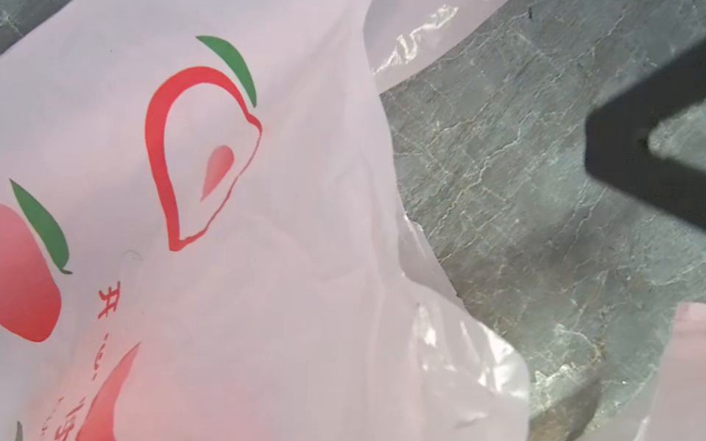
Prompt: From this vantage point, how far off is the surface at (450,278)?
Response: 25.9 centimeters

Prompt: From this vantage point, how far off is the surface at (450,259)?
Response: 26.0 centimeters

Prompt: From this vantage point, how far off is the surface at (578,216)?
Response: 26.5 centimeters

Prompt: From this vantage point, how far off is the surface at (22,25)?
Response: 26.6 centimeters

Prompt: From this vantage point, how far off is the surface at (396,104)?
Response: 26.7 centimeters

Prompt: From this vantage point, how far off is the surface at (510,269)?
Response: 26.1 centimeters

